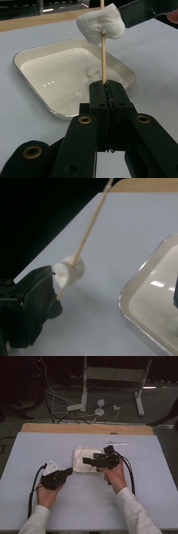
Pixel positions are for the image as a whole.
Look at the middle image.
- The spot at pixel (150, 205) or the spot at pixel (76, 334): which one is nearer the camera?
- the spot at pixel (76, 334)
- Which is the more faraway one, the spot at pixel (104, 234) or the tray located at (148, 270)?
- the spot at pixel (104, 234)
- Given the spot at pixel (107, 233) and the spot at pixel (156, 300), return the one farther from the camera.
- the spot at pixel (107, 233)
